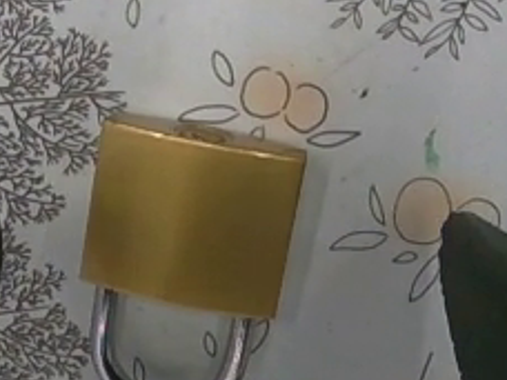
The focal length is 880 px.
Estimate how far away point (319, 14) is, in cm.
15.8
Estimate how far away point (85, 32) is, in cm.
16.2
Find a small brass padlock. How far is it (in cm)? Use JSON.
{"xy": [190, 203], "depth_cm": 15.2}
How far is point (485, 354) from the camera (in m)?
0.12
